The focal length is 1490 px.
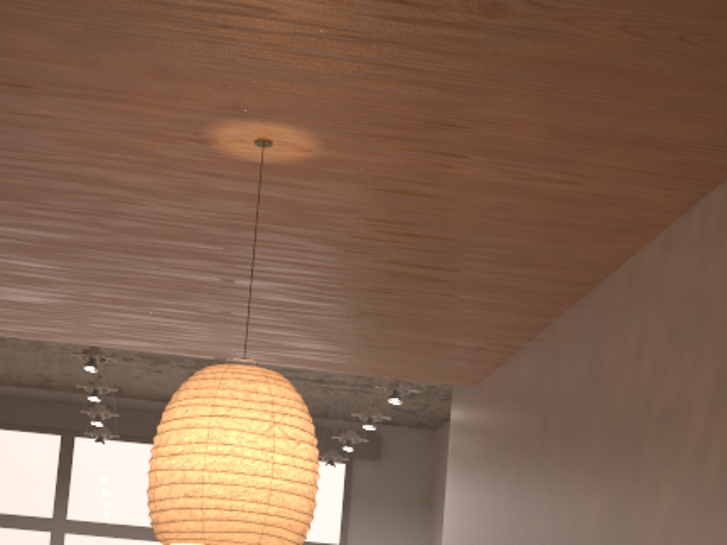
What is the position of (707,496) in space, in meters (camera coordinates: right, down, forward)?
(0.85, 0.55, 3.62)

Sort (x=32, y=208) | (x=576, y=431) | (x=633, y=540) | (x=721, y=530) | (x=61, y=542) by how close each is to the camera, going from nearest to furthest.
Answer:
(x=721, y=530) < (x=633, y=540) < (x=32, y=208) < (x=576, y=431) < (x=61, y=542)

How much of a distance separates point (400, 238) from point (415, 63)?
4.09ft

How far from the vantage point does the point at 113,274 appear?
5121 millimetres

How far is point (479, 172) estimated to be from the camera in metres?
3.90

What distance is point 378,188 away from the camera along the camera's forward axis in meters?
4.08

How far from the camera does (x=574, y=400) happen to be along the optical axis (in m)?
4.89

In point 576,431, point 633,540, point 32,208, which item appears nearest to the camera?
point 633,540

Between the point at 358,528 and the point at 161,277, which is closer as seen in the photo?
the point at 161,277

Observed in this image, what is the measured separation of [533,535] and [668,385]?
132 cm

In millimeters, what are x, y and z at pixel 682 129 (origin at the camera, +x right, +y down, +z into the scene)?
(737, -325, 3524)

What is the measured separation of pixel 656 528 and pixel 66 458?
7123 millimetres

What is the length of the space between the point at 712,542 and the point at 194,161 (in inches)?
64.9

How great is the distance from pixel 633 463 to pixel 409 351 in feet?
5.91

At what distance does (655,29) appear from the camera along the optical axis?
10.0 feet

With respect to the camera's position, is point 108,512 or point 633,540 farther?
point 108,512

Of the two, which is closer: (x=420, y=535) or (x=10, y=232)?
(x=10, y=232)

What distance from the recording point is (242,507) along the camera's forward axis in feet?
11.1

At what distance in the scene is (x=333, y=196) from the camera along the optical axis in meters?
4.17

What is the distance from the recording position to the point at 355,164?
154 inches

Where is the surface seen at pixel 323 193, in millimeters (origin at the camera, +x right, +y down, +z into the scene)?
(-110, -212, 4149)

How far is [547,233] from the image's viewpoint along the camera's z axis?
4.34 metres

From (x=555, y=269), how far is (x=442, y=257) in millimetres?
355
